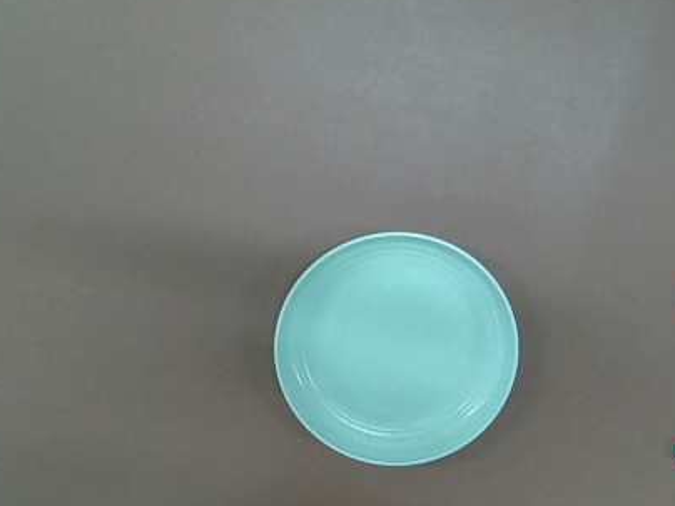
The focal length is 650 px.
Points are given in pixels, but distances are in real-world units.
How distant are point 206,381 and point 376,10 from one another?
13.09 inches

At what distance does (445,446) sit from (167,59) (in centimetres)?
38.4

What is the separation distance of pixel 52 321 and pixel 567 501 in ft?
1.565

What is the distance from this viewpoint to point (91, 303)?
1.817ft

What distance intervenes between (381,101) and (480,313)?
187 millimetres

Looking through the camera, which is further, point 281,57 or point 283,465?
point 283,465

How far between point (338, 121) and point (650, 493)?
42.0 centimetres

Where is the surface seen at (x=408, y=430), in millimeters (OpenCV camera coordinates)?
(61, 152, 544)

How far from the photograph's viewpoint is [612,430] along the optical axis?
54.1 cm

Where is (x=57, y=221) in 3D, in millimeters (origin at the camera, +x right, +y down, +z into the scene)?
(-232, -26, 545)

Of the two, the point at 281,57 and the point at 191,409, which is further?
the point at 191,409

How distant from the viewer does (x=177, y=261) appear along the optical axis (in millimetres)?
544

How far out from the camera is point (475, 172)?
0.520 m

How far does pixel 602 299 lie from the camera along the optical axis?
0.527 m

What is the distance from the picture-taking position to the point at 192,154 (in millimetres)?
531

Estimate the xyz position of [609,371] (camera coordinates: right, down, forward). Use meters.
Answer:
(0.230, 0.100, 0.534)

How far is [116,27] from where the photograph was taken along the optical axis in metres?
0.521

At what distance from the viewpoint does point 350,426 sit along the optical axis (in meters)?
0.544

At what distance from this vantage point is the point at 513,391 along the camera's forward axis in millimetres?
542

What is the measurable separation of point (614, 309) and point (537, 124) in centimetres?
16.5

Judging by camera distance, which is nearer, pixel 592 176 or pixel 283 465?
pixel 592 176
